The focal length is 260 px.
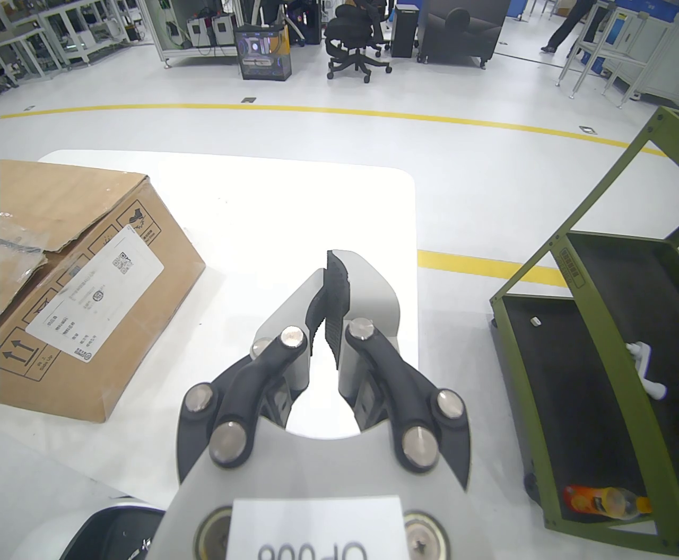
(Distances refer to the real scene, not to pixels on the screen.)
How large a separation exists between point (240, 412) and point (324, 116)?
234.1cm

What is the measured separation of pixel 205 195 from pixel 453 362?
93.5 cm

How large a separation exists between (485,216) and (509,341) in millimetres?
799

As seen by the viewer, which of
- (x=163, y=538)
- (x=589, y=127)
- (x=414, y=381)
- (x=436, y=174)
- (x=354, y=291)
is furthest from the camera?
(x=589, y=127)

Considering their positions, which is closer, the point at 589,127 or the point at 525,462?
the point at 525,462

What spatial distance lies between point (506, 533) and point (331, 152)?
6.370 ft

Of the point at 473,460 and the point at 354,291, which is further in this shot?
the point at 473,460

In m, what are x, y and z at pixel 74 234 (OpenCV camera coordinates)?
(-0.233, -0.032, 0.223)

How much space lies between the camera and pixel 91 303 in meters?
0.25

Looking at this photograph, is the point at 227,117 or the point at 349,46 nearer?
the point at 227,117

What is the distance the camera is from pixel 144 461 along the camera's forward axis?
0.26 meters

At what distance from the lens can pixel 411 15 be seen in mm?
2565

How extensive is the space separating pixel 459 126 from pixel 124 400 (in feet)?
7.96

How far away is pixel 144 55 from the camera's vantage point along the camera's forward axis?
3.28 meters

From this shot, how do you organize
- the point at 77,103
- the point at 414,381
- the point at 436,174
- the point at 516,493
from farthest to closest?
the point at 77,103, the point at 436,174, the point at 516,493, the point at 414,381

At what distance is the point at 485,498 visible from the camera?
0.67 meters

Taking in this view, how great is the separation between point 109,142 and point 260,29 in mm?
1668

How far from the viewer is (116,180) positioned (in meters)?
0.27

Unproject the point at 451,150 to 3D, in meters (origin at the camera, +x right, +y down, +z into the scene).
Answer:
(0.854, -0.832, 1.729)

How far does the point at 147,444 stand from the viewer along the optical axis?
26.7 cm

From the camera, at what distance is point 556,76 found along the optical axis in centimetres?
269.9

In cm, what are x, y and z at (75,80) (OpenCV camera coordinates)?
(-318.0, -238.1, 289.2)

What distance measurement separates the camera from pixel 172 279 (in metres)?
0.34
